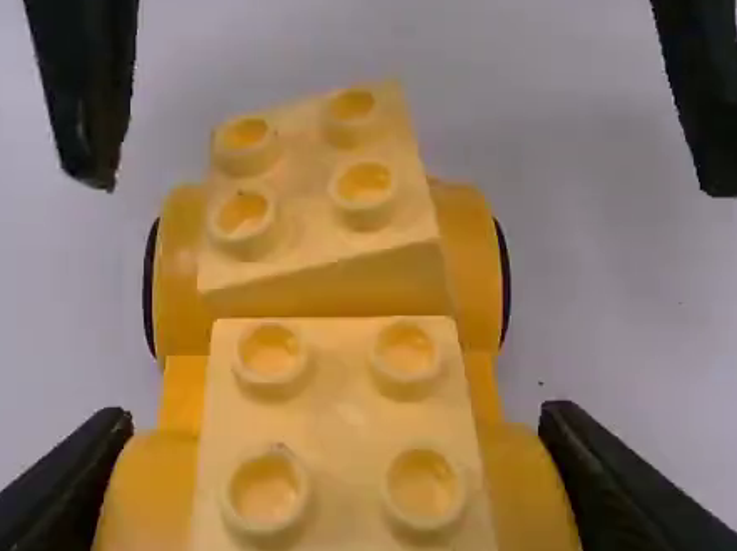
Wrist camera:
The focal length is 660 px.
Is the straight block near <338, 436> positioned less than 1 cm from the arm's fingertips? no
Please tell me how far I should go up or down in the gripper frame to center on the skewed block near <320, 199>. Move the gripper 3.4 cm up.
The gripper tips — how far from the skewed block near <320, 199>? 3.6 cm in a straight line.
